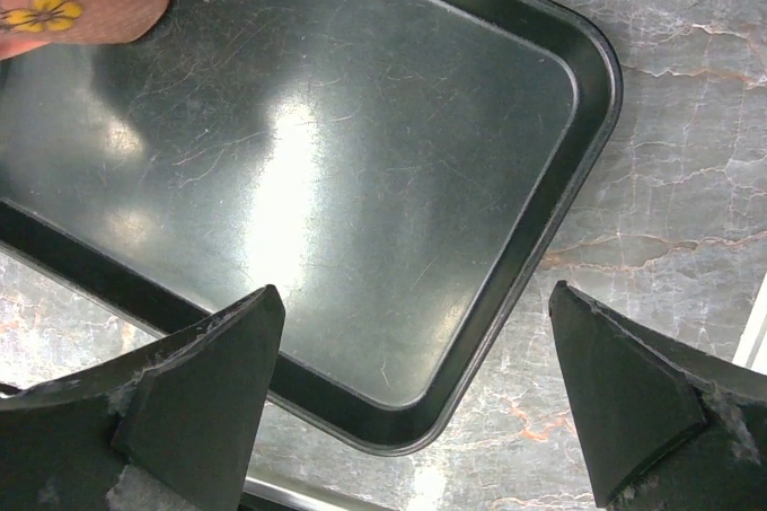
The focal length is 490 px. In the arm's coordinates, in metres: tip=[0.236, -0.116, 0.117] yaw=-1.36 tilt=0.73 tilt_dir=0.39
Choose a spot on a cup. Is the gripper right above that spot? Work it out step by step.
Cup: pixel (16, 9)
Spot straight below the gripper: (451, 238)
Gap right in the picture ≈ -0.162 m
Gap up in the picture ≈ 0.100 m
Picture right, in the arm's axes = (cos(yaw), sin(yaw)) = (cos(-1.36), sin(-1.36)) = (0.209, -0.978)
Picture up, in the arm's axes = (-sin(yaw), cos(yaw)) = (0.978, 0.209)
Move = gap right × picture right + gap up × picture up = -0.162 × (0.209, -0.978) + 0.100 × (0.978, 0.209) = (0.064, 0.179) m
Goal = tip + move = (0.236, -0.116) + (0.064, 0.179) = (0.300, 0.063) m
Length of the move = √(0.064² + 0.179²) = 0.190 m
Lined up (within 0.02 m)? 0.190 ≥ 0.02, so no
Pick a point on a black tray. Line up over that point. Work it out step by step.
Black tray: pixel (334, 143)
Spot straight below the gripper: (451, 238)
Gap right in the picture ≈ -0.062 m
Gap up in the picture ≈ 0.049 m
Picture right, in the arm's axes = (cos(yaw), sin(yaw)) = (cos(-1.36), sin(-1.36)) = (0.209, -0.978)
Picture up, in the arm's axes = (-sin(yaw), cos(yaw)) = (0.978, 0.209)
Move = gap right × picture right + gap up × picture up = -0.062 × (0.209, -0.978) + 0.049 × (0.978, 0.209) = (0.035, 0.071) m
Goal = tip + move = (0.236, -0.116) + (0.035, 0.071) = (0.271, -0.045) m
Length of the move = √(0.035² + 0.071²) = 0.079 m
Lined up to begin with (within 0.02 m)? 0.079 ≥ 0.02, so no
